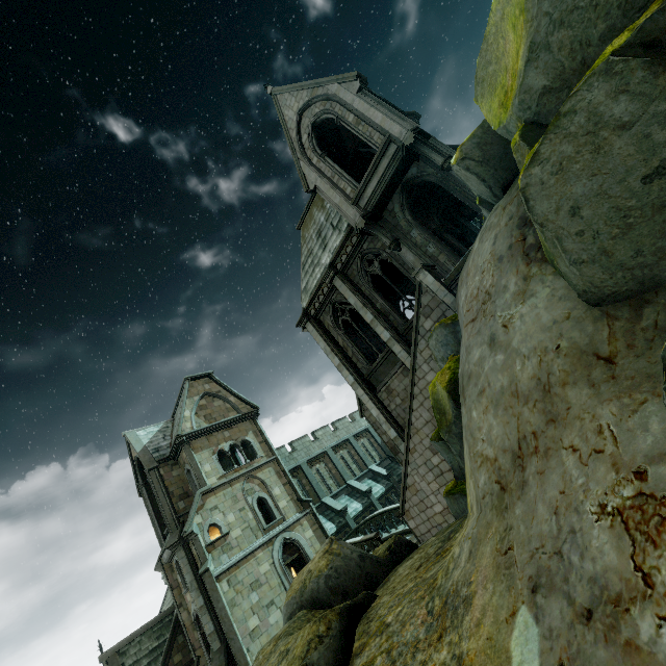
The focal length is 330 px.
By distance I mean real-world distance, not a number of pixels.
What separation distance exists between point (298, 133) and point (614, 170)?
16835 millimetres

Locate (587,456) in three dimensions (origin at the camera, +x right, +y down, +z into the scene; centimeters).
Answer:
(249, 121, 326)

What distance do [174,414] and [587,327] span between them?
30710 millimetres

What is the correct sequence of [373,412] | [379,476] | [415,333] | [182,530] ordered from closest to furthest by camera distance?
[415,333], [373,412], [182,530], [379,476]

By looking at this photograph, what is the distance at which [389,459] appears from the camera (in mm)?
34188

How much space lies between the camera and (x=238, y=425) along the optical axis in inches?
1032

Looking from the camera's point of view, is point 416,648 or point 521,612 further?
point 416,648

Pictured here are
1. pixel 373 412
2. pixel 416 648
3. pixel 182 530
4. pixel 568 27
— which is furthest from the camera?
pixel 182 530

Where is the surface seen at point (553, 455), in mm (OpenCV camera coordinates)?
(2463, 1368, 3727)

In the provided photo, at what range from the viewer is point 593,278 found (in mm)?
3883

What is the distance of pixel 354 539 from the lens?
1582 cm

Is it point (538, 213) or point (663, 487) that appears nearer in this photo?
point (663, 487)

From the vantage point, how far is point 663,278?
3461 millimetres

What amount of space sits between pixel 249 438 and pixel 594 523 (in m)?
25.4

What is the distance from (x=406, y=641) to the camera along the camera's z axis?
447cm

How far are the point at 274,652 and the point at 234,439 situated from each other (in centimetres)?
1977

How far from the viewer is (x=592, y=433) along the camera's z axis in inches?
131

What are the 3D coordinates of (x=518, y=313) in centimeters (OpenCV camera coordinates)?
(298, -31, 534)

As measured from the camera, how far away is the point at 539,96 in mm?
5418

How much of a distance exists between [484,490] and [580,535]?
1.93 meters

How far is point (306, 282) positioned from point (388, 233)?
6952 mm

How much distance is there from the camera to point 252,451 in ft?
90.6

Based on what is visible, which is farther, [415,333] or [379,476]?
[379,476]
